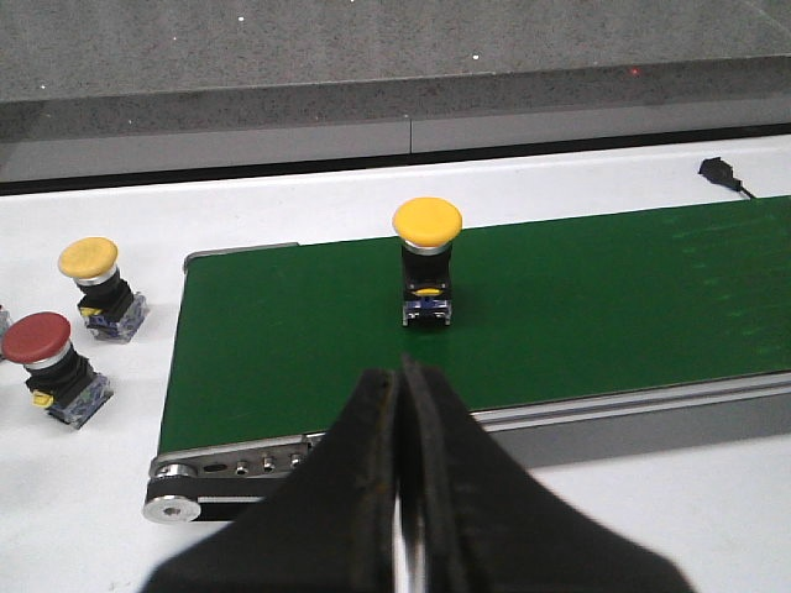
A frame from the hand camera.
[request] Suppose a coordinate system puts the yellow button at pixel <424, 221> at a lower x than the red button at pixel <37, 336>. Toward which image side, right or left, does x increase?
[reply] left
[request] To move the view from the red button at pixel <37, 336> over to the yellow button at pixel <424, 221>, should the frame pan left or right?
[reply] right
